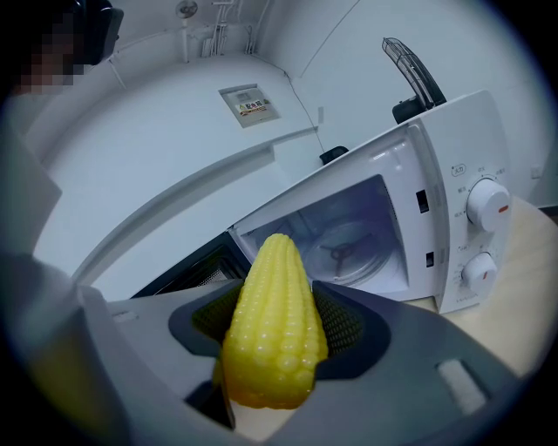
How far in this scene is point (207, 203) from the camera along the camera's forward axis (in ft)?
3.26

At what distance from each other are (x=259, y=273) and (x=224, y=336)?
4.8 centimetres

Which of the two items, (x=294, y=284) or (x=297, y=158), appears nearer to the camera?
(x=294, y=284)

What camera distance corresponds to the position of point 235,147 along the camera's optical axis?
37.89 inches

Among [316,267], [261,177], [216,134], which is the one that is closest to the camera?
[316,267]

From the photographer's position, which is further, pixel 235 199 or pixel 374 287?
pixel 235 199

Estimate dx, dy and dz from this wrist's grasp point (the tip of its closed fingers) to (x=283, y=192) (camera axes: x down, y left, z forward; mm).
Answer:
(-88, -13, 68)

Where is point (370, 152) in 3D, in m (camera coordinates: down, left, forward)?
(-0.063, -0.086, 0.104)

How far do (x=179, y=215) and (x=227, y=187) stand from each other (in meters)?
0.46

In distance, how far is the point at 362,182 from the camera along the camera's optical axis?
0.12 m

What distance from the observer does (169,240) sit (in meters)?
0.86

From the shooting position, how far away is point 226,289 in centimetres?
7.0

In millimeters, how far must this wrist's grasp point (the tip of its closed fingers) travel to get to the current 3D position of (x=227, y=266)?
212

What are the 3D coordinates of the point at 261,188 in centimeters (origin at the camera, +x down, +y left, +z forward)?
(-27.9, 16.8, 117.4)

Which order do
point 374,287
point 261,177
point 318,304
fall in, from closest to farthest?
point 318,304
point 374,287
point 261,177

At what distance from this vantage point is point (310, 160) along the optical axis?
127.3 cm

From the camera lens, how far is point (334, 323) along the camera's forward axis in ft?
0.20

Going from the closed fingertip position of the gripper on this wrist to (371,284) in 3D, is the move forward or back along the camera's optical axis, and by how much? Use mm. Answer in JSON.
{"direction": "forward", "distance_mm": 83}

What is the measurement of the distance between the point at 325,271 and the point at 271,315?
26.8 cm

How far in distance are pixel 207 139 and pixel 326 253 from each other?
45.10 inches

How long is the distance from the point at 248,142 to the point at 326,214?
935 millimetres

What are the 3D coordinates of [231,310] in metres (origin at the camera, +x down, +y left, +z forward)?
(0.059, 0.031, 0.073)

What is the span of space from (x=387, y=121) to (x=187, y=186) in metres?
1.77

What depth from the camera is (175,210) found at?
896 millimetres

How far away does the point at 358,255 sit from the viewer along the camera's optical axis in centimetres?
27.1

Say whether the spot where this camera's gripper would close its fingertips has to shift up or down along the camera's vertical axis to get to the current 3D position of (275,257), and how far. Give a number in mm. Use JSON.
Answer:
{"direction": "up", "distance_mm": 22}
